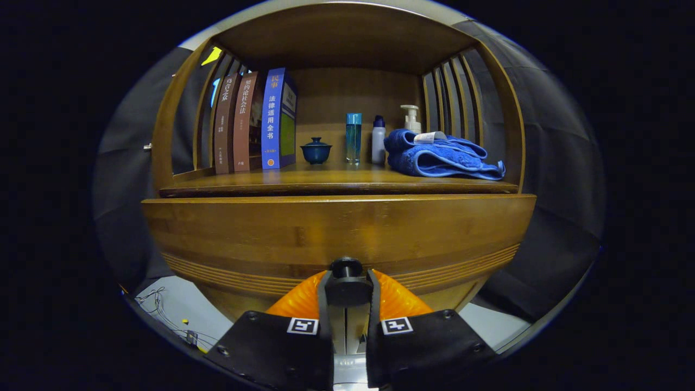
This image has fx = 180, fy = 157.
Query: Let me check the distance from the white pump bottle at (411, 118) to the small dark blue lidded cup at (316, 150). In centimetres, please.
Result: Around 25.5cm.
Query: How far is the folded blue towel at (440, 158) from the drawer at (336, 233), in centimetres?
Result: Around 17.0cm.
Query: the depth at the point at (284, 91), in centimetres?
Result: Around 31.0cm.
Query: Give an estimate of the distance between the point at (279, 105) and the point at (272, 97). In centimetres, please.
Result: Around 3.0cm.
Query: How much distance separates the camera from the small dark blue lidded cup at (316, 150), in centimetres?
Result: Around 38.9cm.
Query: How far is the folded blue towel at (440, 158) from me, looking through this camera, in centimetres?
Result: Around 20.6cm.
